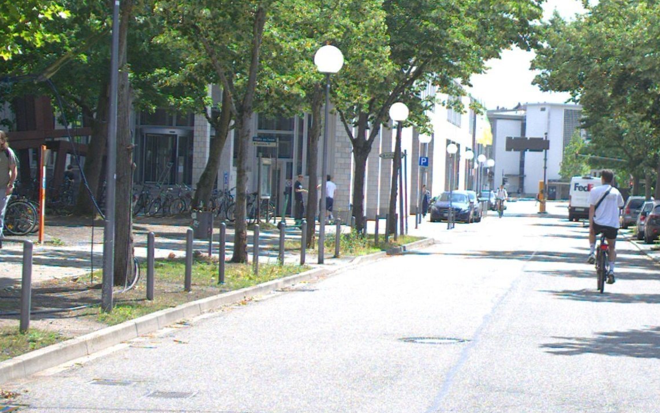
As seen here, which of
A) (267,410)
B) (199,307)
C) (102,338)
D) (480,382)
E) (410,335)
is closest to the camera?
(267,410)

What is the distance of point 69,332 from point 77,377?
2470 mm

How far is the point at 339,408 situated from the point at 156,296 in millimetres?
9539

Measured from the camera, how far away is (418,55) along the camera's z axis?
159 ft

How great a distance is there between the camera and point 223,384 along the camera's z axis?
15724 millimetres

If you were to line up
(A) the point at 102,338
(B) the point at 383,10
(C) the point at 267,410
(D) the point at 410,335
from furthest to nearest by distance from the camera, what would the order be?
(B) the point at 383,10 → (D) the point at 410,335 → (A) the point at 102,338 → (C) the point at 267,410

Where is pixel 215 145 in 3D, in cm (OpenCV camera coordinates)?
(-434, -231, 7535)

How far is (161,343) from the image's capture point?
1902cm

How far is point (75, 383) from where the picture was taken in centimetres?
1546

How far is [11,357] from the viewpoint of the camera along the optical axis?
16132 mm

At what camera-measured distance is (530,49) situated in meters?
53.6

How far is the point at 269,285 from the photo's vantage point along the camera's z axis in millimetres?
28114

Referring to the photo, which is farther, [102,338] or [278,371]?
[102,338]

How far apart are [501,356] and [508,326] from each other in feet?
14.1

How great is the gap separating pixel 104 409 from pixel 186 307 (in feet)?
27.6

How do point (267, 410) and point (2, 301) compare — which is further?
point (2, 301)

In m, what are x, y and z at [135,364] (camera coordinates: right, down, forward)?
(-1.68, 1.35, 17.12)

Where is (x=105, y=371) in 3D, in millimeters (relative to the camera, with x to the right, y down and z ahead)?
(-1862, 1356, 16458)

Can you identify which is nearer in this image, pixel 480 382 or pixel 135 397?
pixel 135 397

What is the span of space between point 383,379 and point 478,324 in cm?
706

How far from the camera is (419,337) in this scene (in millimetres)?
20902

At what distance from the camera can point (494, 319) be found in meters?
24.3

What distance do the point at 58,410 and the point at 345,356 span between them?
16.1 ft
